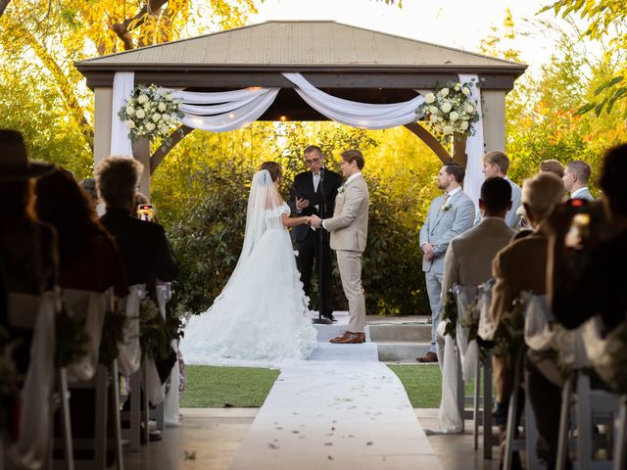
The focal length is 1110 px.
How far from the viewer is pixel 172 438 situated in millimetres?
6887

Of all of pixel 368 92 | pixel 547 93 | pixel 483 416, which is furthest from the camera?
pixel 547 93

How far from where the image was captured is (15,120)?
25344mm

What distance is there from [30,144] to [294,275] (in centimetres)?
1515

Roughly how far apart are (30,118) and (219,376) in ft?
55.0

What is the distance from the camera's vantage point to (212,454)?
20.7 ft

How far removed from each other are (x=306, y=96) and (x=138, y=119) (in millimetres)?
1803

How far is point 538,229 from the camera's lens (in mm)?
5355

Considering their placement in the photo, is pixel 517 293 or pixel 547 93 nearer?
pixel 517 293

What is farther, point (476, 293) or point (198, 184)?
point (198, 184)

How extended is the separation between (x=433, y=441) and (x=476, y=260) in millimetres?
1151

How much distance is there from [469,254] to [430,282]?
412 centimetres

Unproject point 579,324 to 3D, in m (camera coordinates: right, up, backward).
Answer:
(0.91, -0.31, -3.77)

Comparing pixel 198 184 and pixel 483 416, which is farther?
pixel 198 184

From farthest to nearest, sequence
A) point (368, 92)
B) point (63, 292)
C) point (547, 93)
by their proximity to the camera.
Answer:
point (547, 93), point (368, 92), point (63, 292)

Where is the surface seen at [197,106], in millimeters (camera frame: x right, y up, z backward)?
(-1272, 1411, -12133)

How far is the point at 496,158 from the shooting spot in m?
9.04

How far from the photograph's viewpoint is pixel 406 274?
16.0m

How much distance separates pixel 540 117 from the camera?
31188 millimetres

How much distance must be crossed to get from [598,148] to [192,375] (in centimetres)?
1798

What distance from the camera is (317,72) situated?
11.9m

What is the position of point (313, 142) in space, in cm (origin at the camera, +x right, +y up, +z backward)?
(1, 181, -2169)

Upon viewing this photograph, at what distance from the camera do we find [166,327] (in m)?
6.53
